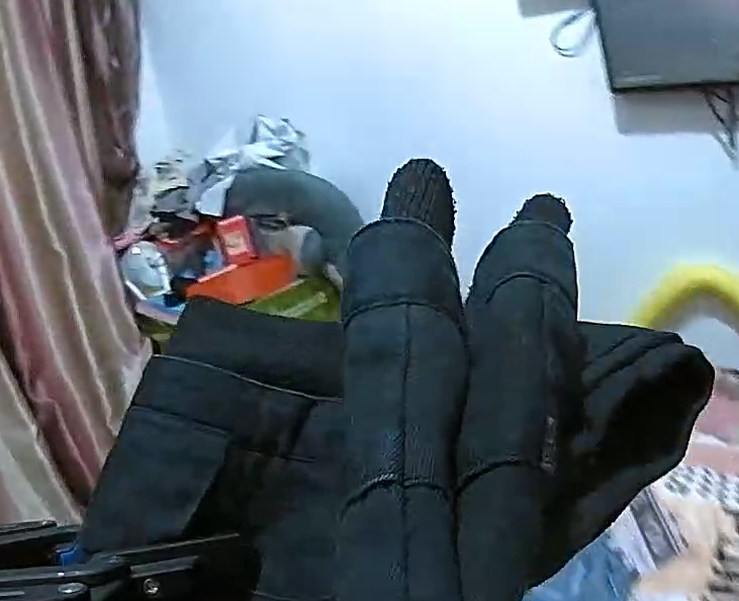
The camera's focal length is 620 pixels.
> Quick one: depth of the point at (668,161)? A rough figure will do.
1.3 metres
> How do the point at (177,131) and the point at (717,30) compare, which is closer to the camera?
the point at (717,30)
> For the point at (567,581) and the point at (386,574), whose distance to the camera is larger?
the point at (567,581)
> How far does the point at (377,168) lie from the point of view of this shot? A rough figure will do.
1.7 metres
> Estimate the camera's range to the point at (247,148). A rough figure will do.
1.8 metres
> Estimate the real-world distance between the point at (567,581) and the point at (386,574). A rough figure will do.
0.4 metres
